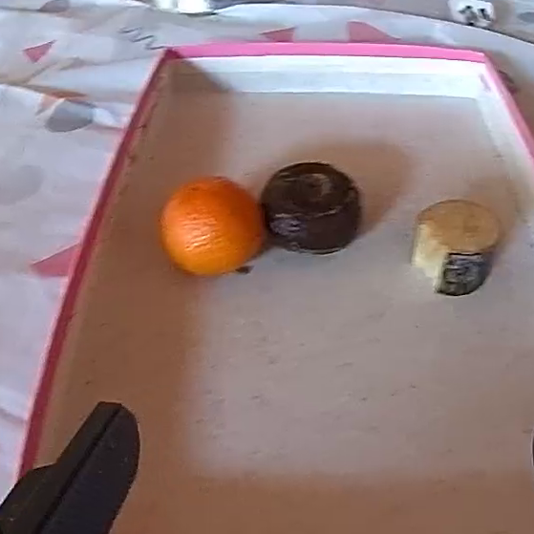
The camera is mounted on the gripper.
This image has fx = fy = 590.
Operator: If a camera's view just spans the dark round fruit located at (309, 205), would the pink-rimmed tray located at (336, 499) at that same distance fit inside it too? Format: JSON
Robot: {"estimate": "no"}
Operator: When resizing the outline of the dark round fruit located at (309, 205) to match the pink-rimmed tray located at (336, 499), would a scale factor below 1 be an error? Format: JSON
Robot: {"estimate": "yes"}
